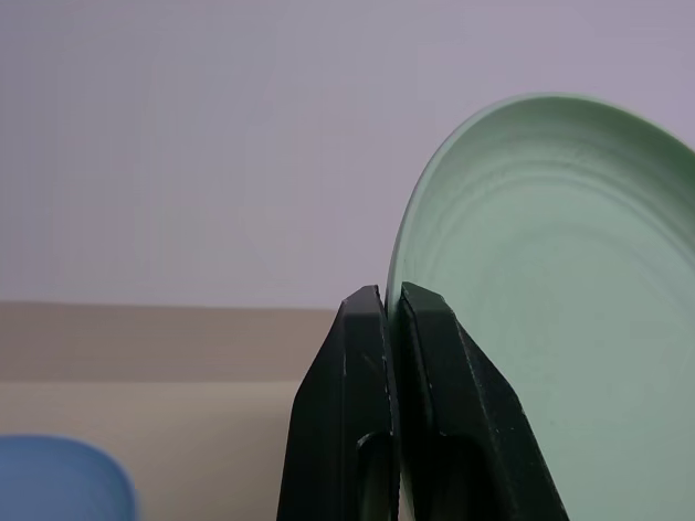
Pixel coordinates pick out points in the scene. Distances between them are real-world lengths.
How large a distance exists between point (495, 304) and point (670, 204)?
0.097 meters

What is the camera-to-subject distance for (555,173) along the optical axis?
0.517ft

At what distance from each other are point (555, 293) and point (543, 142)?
53 mm

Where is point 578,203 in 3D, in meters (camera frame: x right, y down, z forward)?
(0.085, -0.021, 0.160)

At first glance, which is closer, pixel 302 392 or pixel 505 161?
pixel 302 392

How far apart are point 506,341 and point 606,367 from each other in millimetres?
40

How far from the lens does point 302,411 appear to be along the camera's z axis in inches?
2.50

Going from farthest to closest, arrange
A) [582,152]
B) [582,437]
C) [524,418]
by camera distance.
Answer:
[582,152], [582,437], [524,418]

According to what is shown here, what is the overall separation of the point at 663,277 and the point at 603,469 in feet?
0.287

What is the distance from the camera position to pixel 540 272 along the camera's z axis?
143mm

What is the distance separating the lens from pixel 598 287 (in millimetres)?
153

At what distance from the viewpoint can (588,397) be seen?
0.431ft

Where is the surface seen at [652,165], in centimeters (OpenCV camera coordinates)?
(11.6, -3.6, 16.5)

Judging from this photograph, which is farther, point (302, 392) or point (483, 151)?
point (483, 151)

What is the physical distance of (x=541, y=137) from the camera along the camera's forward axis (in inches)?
5.97

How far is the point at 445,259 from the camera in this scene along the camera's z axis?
4.96 inches

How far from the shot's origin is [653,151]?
0.535 feet

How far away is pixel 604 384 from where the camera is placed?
0.136m

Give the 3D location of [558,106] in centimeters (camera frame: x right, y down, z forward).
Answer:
(7.2, -5.3, 14.8)

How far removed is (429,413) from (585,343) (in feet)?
0.326

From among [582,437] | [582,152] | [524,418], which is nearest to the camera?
[524,418]

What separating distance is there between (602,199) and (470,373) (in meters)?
0.132

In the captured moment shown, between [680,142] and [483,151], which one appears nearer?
[483,151]
